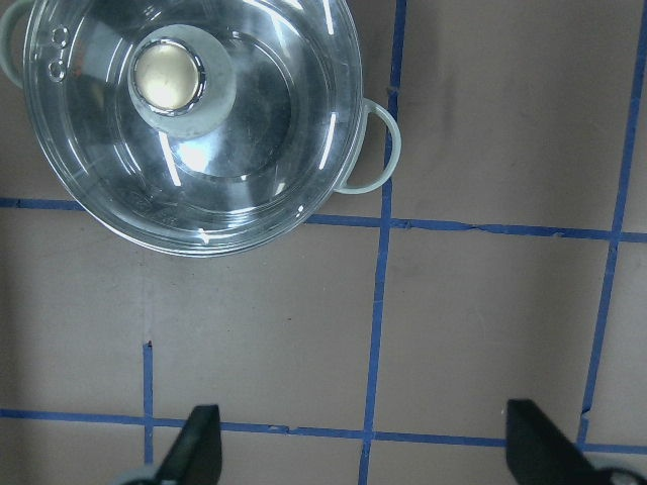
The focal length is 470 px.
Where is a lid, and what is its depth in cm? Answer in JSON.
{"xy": [198, 121], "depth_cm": 29.1}
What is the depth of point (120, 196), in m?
0.366
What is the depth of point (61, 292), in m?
0.497
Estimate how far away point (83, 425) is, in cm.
52.2
